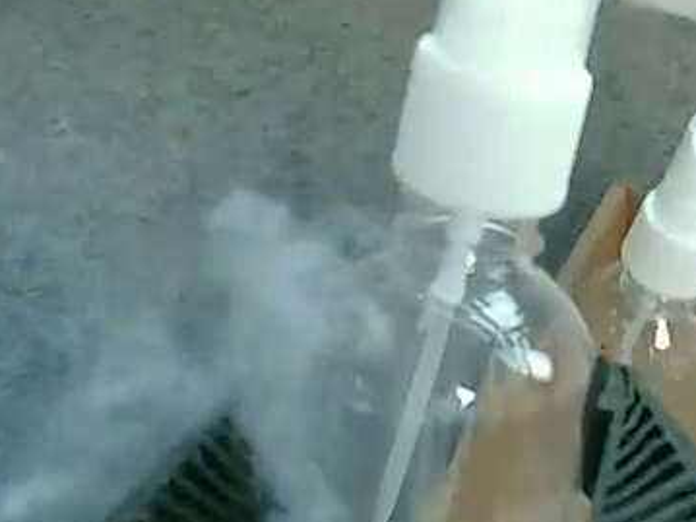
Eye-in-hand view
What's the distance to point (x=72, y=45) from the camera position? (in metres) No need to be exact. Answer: That's 0.46 metres.
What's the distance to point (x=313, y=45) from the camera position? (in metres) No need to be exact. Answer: That's 0.44 metres.
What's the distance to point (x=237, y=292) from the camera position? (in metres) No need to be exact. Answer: That's 0.36 metres.
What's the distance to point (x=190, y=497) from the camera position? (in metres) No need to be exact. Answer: That's 0.10 metres.
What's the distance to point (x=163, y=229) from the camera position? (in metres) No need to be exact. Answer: That's 0.38 metres.
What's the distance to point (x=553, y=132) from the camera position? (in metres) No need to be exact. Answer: That's 0.10 metres.
